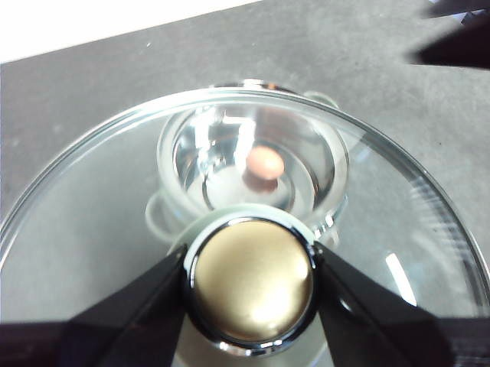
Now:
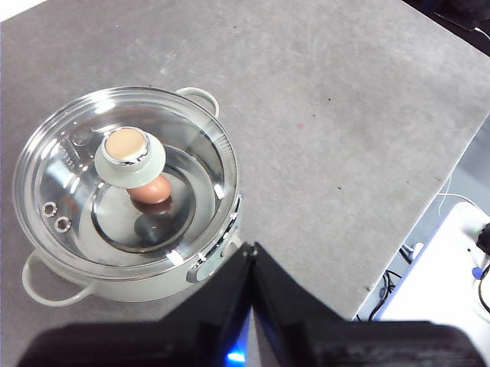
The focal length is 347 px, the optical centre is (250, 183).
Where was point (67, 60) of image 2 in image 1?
[207, 62]
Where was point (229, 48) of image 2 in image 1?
[347, 80]
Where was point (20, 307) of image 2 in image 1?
[119, 248]
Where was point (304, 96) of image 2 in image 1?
[414, 135]
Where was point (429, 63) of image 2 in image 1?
out of view
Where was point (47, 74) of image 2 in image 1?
[189, 69]
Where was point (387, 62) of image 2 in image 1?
out of view
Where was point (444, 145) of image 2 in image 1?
out of view
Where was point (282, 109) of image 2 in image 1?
hidden
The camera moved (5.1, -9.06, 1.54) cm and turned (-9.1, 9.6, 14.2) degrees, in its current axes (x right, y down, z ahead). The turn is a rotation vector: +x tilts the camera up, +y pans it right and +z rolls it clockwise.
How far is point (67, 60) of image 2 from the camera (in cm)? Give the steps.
Match in image 1: (207, 62)
Lens distortion: small
Without the rotation = (207, 62) rotated by (9.1, -9.6, -14.2) degrees = (102, 13)
Disparity in y = 13 - 60 = -47 px
Pixels from centre = 13 - 183 = -170 px
Depth = (focal length · move down - pixels from centre · move ahead) / disparity = (347 · (-9.06) - (-170) · 1.54) / (-47) = (-3143.82 - (-261.8)) / (-47) = -2882.02 / (-47) = 61.3 cm
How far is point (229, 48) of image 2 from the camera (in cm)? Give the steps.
Match in image 1: (347, 80)
Lens distortion: small
Without the rotation = (347, 80) rotated by (9.1, -9.6, -14.2) degrees = (255, 6)
Disparity in y = 6 - 48 = -42 px
Pixels from centre = 6 - 183 = -177 px
Depth = (focal length · move down - pixels from centre · move ahead) / disparity = (347 · (-9.06) - (-177) · 1.54) / (-42) = (-3143.82 - (-272.58)) / (-42) = -2871.24 / (-42) = 68.4 cm
